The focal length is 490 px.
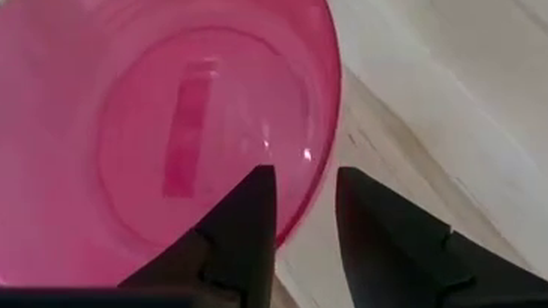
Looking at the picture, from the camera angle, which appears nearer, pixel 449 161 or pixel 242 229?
pixel 242 229

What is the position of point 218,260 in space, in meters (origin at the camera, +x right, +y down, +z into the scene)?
(-0.008, 0.014, 0.067)

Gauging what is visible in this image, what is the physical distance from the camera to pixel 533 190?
226 millimetres

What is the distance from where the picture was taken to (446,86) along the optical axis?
9.36 inches

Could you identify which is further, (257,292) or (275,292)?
(275,292)

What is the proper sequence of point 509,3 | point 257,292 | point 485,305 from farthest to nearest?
point 509,3 → point 257,292 → point 485,305

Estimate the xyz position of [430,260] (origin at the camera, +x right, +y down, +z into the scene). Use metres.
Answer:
(0.021, 0.014, 0.067)

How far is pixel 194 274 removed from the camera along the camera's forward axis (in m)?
0.06

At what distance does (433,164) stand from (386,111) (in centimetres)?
3.4

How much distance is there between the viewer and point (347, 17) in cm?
25.2

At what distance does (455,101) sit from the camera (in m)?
0.24

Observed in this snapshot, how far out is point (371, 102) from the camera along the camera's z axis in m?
0.25

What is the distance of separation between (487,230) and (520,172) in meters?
0.03

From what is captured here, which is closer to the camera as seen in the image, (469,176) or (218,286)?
(218,286)

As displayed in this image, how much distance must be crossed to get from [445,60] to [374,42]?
0.118ft

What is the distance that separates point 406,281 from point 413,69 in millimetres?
191

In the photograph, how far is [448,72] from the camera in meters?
0.24

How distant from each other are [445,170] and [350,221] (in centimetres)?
15.8

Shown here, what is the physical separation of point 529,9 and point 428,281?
0.704ft

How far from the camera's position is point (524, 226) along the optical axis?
0.743 ft

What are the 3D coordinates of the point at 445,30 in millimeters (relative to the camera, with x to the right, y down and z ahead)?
(85, -61, 239)

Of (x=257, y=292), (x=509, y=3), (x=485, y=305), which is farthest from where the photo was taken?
(x=509, y=3)

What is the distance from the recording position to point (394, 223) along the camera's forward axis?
0.08 meters
